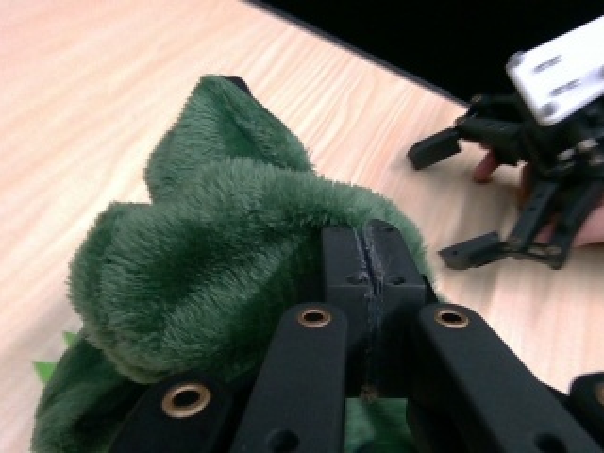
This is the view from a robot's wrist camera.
(1) Which is the closer of the two, the spot at (148, 229) or the spot at (459, 285)?
(a) the spot at (148, 229)
(b) the spot at (459, 285)
Solution: a
(2) Say the depth of the spot at (161, 70).
(a) 24 centimetres
(b) 35 centimetres
Solution: b
(3) How far into the scene is the spot at (244, 287), counting from the camera?
(a) 6 centimetres
(b) 12 centimetres
Solution: b
(4) Is the spot at (469, 202) farther from the camera than the spot at (448, 272), or is it the other way around?
(a) the spot at (448, 272)
(b) the spot at (469, 202)
Solution: b
(5) Estimate the true distance between the spot at (155, 117) and the spot at (244, 287).
(a) 48 centimetres
(b) 24 centimetres
(c) 94 centimetres
(d) 184 centimetres
Solution: b
(6) How distant is the spot at (459, 285) from the spot at (161, 70)?
(a) 53 centimetres
(b) 29 centimetres
Solution: b
(7) Depth of the spot at (155, 117) from the viewer?
(a) 53 centimetres
(b) 32 centimetres
Solution: b
(8) Give the 3D distance separating the spot at (148, 229) and the spot at (448, 272).
(a) 6 centimetres
(b) 23 centimetres
(c) 11 centimetres
Solution: b
